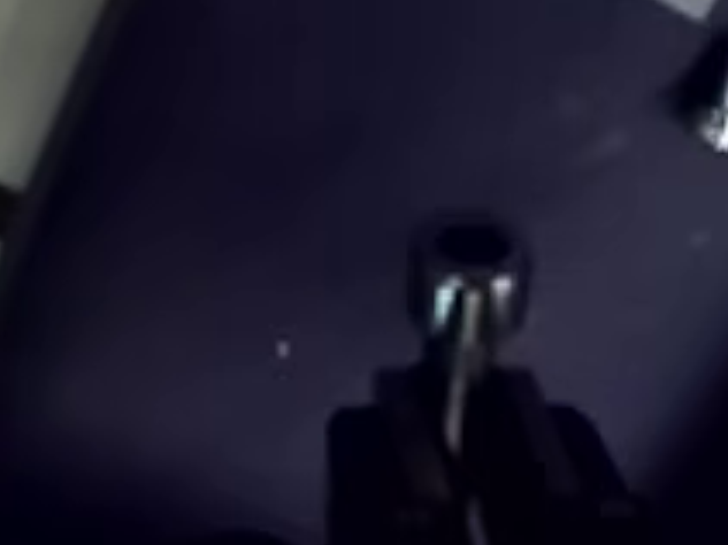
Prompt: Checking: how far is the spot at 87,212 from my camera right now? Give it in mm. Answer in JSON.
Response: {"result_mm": 190}

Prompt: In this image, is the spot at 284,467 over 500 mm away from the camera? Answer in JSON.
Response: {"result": false}

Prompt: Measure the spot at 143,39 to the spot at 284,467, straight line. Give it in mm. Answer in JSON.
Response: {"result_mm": 76}

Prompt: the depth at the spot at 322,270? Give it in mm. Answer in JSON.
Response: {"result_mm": 197}

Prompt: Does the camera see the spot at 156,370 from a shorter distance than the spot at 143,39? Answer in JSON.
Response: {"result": false}

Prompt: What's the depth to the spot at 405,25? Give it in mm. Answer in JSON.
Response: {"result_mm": 179}

